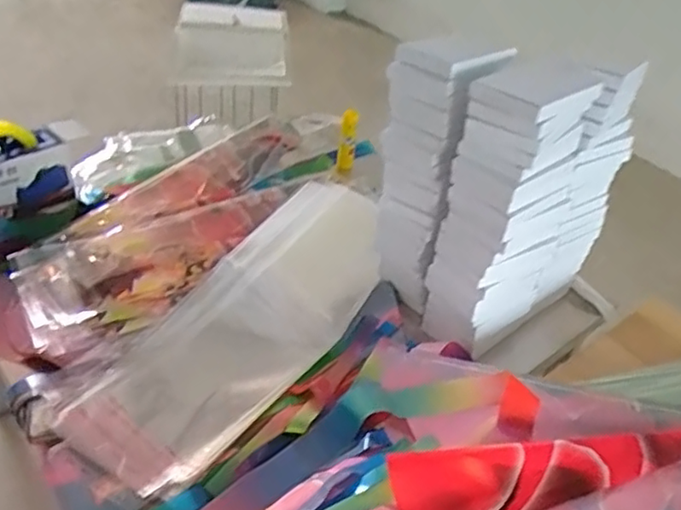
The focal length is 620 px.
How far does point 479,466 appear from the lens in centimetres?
60.9

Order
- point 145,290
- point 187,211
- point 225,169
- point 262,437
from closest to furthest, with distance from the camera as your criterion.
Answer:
point 262,437 < point 145,290 < point 187,211 < point 225,169

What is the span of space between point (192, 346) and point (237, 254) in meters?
0.16

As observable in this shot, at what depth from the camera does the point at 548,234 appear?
0.76 m

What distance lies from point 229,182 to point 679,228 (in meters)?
1.42

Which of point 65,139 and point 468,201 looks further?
point 65,139

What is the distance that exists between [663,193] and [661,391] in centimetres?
127.0

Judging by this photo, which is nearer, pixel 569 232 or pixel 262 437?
pixel 262 437

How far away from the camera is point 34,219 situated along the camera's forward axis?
1.00 metres

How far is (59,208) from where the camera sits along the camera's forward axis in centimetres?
101.5

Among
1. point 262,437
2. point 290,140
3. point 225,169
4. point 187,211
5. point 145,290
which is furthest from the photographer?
point 290,140

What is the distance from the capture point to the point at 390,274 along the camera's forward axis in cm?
87.9

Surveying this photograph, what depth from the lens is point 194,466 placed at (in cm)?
64.4

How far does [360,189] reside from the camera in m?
1.12

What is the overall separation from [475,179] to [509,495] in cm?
34.0

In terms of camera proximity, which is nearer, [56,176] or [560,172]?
[560,172]

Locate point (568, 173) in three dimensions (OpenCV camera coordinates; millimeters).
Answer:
(266, -95, 723)

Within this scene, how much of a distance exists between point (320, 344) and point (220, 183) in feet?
1.20

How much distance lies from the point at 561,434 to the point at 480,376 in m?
0.10

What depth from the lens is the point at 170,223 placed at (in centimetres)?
89.6

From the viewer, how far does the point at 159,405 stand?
27.58 inches

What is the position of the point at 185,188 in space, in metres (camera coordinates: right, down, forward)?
(-0.251, -0.109, 1.005)

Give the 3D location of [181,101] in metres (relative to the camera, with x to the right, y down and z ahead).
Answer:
(-0.468, -0.450, 1.821)
